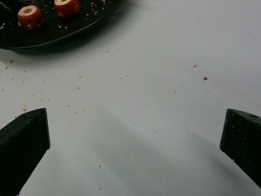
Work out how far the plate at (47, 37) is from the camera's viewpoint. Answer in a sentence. Measured from the camera, the plate at (47, 37) is 0.186 m away.
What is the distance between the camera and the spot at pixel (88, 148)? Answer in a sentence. Seen from the camera, the spot at pixel (88, 148) lies at a depth of 0.126 m.
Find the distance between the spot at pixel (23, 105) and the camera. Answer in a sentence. From where the picture was taken, the spot at pixel (23, 105) is about 0.159 m away.
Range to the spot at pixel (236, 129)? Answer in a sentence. The picture puts the spot at pixel (236, 129) at a depth of 0.082 m.
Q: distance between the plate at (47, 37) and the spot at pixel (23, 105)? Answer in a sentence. Measured in 3D, the distance from the plate at (47, 37) to the spot at pixel (23, 105) is 0.080 m.
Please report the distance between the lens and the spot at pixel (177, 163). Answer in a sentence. From the look of it, the spot at pixel (177, 163) is 0.113 m from the camera.
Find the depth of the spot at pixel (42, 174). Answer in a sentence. In camera coordinates, the spot at pixel (42, 174) has a depth of 0.120 m.
